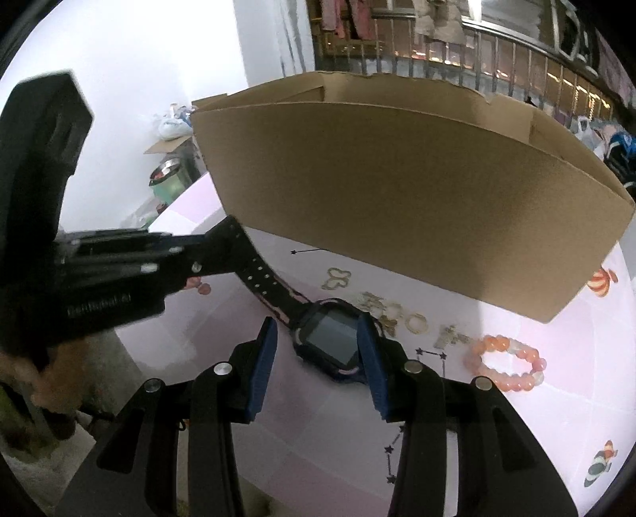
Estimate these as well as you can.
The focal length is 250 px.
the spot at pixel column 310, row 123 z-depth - 0.11 m
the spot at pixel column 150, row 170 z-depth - 1.19 m
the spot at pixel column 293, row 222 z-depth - 0.19 m
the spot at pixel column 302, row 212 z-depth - 0.17 m
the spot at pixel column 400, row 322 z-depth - 0.15 m
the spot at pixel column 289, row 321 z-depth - 0.14 m
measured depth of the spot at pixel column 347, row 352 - 0.12 m
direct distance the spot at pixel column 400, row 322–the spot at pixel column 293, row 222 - 0.11 m
